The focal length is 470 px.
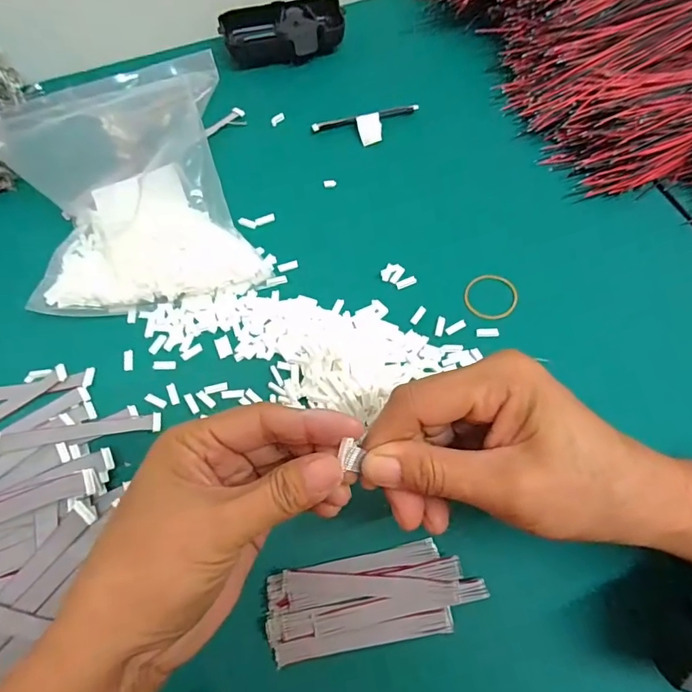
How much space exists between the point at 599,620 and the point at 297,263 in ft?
0.900

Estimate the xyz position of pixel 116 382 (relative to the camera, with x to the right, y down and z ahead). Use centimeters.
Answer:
(-14.5, 2.3, 30.0)

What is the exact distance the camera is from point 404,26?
17.07 inches

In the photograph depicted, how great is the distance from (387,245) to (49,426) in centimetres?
24.8

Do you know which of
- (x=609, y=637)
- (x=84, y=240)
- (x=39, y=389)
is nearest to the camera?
(x=609, y=637)

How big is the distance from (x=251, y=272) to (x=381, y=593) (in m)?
0.211

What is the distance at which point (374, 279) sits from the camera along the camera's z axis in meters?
0.330

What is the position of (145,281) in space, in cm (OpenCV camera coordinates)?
(-13.2, -4.3, 31.1)

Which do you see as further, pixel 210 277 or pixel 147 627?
pixel 210 277

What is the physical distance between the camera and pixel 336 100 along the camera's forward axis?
1.349 ft

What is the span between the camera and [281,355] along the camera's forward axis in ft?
0.995

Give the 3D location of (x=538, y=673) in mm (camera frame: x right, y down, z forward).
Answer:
(99, 168, 244)

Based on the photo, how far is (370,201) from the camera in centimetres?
36.6

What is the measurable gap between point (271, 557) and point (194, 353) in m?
0.134

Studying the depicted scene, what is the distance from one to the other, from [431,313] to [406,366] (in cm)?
4.4

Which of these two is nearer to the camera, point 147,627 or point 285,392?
point 147,627

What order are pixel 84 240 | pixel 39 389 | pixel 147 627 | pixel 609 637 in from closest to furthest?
1. pixel 147 627
2. pixel 609 637
3. pixel 39 389
4. pixel 84 240

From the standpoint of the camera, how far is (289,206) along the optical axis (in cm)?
36.2

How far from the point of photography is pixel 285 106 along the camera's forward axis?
1.344 feet

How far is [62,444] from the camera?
26.6cm

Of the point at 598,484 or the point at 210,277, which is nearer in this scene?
the point at 598,484

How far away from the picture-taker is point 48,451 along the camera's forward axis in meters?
0.262

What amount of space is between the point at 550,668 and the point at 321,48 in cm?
48.5
